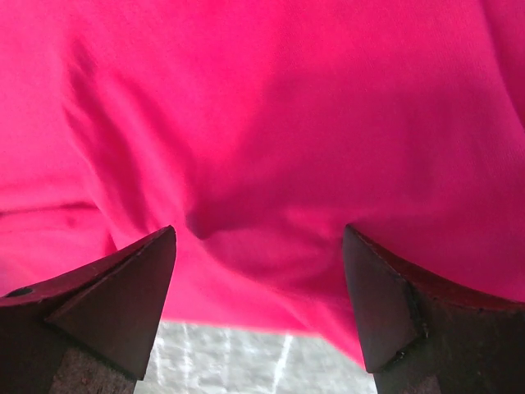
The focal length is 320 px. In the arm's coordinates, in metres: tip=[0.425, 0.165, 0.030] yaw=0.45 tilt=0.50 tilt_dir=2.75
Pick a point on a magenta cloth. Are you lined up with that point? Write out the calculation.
Magenta cloth: pixel (257, 126)
Where the gripper would land: (265, 223)
Offset right in the picture ≈ -0.004 m
Offset up in the picture ≈ 0.047 m
Picture right, in the arm's axes = (cos(yaw), sin(yaw)) = (cos(0.45), sin(0.45)) = (0.900, 0.435)
Picture up, in the arm's axes = (-sin(yaw), cos(yaw)) = (-0.435, 0.900)
Move = offset right × picture right + offset up × picture up = -0.004 × (0.900, 0.435) + 0.047 × (-0.435, 0.900) = (-0.024, 0.041) m
Goal = tip + move = (0.425, 0.165) + (-0.024, 0.041) = (0.401, 0.206) m
Length of the move = √((-0.024)² + 0.041²) = 0.048 m
Lined up (within 0.02 m)? 0.048 ≥ 0.02, so no
